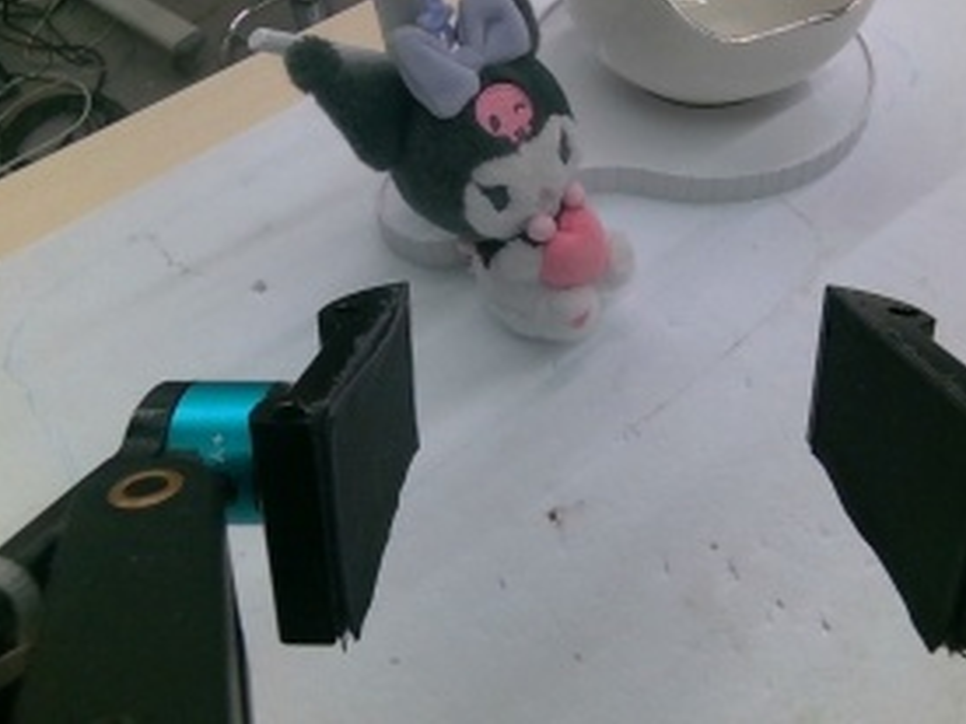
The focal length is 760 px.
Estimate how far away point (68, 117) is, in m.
1.353
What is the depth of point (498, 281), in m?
0.266
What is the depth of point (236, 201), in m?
0.340
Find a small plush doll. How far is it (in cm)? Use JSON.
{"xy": [446, 106], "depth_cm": 22.4}
